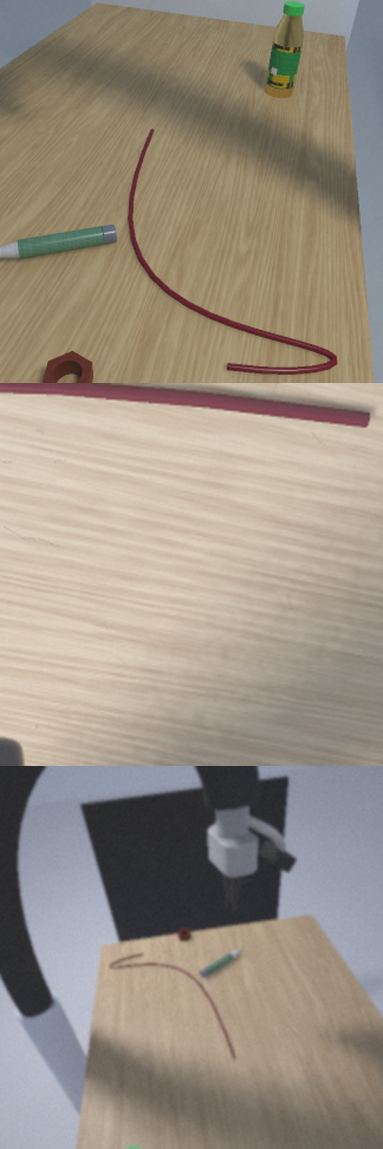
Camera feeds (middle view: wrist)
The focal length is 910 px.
Along the viewing direction, how far away is the point at (119, 582)? Roughly 35.6 cm from the viewpoint.
Is it the case that the point at (272, 462) lies farther from the camera than the point at (307, 740)? Return a boolean. false
Please report the distance between the lens and the point at (370, 738). Roughly 41.5 cm from the viewpoint.
What distance is the point at (274, 450) from the camera at? Somewhere near 33.5 cm.
I need the actual distance from the point at (274, 450) to the point at (370, 738), not the on-screen one. Estimated: 14.7 cm.
